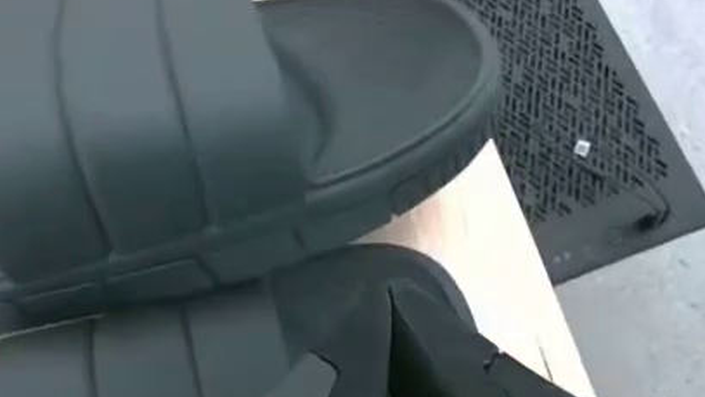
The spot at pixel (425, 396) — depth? Approximately 7.5 cm.
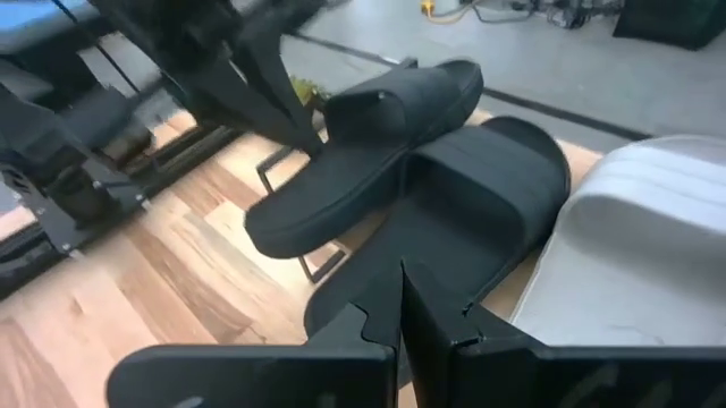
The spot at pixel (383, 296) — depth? Approximately 7.7 cm.
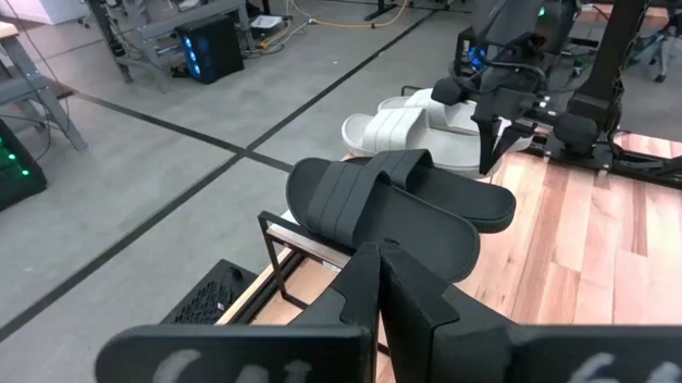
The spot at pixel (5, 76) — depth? Approximately 222.0 cm.
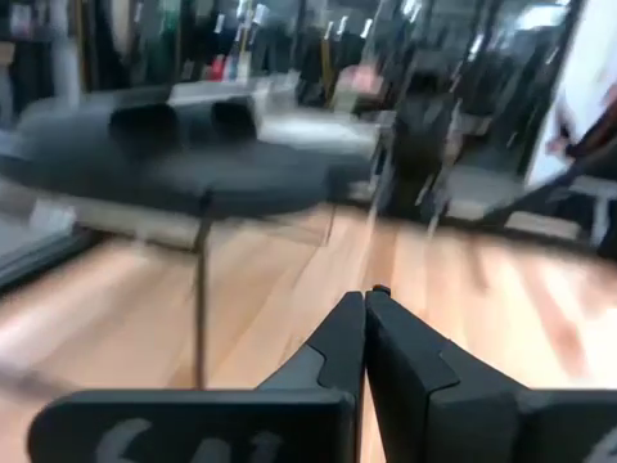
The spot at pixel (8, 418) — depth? Approximately 28.2 cm.
